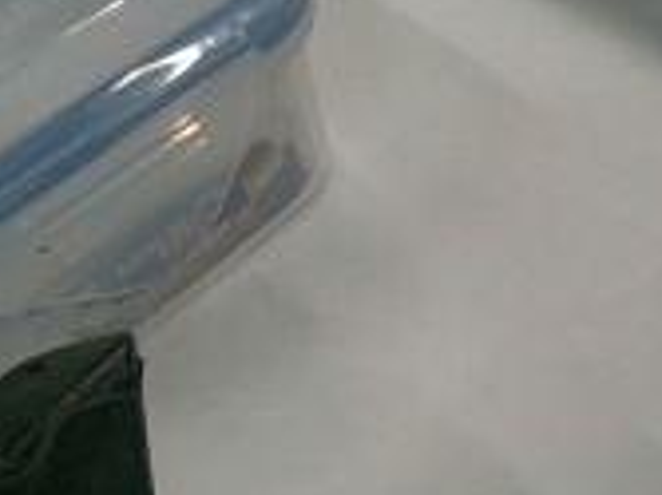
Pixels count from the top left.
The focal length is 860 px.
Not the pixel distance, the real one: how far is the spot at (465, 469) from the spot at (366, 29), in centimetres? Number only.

10.5

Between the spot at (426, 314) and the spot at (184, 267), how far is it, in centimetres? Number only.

4.4

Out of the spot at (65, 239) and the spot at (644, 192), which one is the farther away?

spot at (644, 192)

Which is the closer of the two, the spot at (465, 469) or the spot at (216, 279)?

spot at (465, 469)

